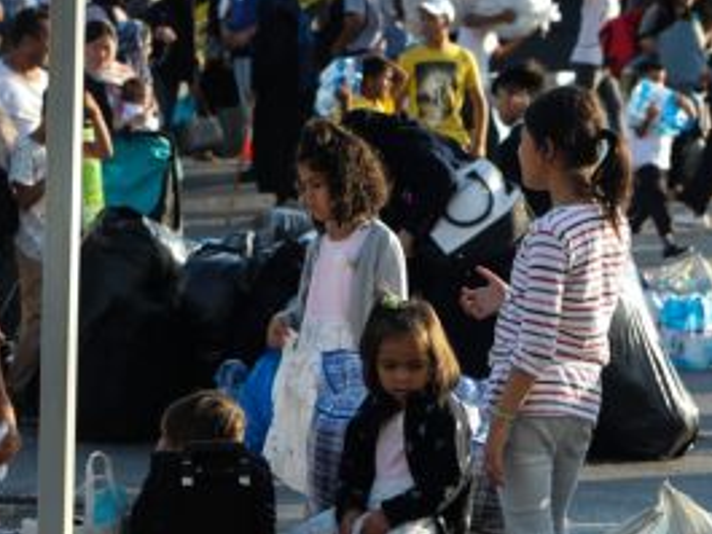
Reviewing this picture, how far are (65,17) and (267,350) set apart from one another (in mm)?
10776

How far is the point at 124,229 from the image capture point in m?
23.7

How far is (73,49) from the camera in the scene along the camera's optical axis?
10703mm

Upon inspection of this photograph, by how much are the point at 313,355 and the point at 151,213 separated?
8658mm

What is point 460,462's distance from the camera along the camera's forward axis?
582 inches

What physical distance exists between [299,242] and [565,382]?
8695mm

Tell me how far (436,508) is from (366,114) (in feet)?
26.8

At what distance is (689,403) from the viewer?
881 inches

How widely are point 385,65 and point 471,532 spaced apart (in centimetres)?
986

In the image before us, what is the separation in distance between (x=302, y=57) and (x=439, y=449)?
72.5 ft

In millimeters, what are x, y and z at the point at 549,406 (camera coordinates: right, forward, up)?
(481, 14358, -347)

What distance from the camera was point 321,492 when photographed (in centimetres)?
1572

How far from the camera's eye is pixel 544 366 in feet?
46.6

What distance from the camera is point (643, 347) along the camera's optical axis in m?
22.1

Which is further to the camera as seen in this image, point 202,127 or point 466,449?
point 202,127

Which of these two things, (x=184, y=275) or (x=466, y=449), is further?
(x=184, y=275)

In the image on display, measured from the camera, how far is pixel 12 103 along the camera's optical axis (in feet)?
82.0

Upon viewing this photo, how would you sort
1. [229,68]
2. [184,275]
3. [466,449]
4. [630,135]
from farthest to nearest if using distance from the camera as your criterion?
[229,68] → [630,135] → [184,275] → [466,449]

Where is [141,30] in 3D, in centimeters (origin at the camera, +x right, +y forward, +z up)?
(-132, 3534, 145)

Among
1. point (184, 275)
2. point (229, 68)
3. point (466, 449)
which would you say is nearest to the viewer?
point (466, 449)

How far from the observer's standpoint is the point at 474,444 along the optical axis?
16458 mm

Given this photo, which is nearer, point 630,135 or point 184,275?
point 184,275

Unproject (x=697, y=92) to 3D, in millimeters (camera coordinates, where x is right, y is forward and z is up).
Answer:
(2163, 36633, 1108)
